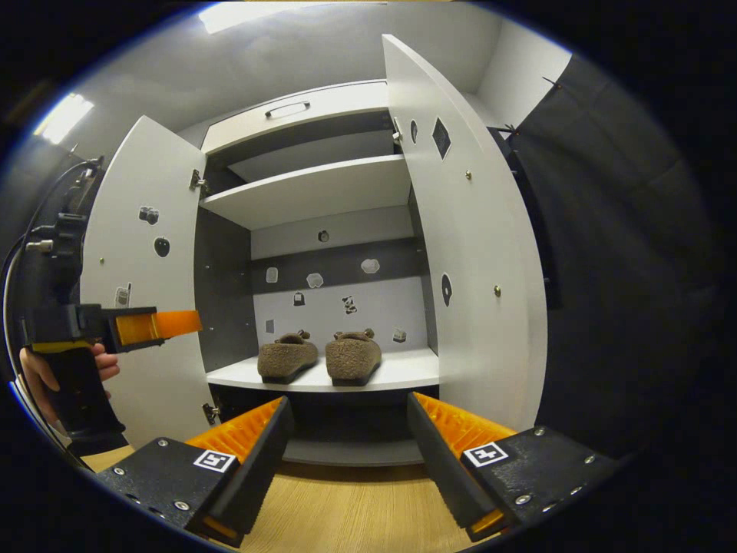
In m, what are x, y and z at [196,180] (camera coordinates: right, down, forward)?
(-0.384, -0.256, 0.415)

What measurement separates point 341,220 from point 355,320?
0.343 m

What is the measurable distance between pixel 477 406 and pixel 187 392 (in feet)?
1.605

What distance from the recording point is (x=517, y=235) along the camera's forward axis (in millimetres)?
117

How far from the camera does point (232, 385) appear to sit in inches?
15.50

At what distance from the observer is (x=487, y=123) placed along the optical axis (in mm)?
1180

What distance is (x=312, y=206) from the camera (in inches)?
24.48

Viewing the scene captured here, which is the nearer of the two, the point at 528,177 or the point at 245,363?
the point at 245,363

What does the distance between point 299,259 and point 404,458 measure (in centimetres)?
65.9

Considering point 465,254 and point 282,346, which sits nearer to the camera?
point 465,254

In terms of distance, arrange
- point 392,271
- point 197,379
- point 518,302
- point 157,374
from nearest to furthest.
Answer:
1. point 518,302
2. point 157,374
3. point 197,379
4. point 392,271

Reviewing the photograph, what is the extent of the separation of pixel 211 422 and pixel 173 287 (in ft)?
1.117

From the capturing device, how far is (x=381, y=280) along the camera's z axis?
700 millimetres

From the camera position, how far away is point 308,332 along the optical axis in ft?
2.276

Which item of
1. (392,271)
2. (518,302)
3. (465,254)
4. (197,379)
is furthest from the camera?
(392,271)

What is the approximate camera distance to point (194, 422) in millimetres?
310

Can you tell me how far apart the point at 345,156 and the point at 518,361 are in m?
0.672

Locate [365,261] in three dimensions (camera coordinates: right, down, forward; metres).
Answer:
(-0.007, -0.049, 0.708)

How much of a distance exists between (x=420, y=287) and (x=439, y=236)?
16.23 inches

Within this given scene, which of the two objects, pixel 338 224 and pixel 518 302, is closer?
pixel 518 302

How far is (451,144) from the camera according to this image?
0.579 ft

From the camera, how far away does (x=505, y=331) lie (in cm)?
13.9

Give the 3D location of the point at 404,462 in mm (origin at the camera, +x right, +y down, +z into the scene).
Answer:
(83, 410, 344)
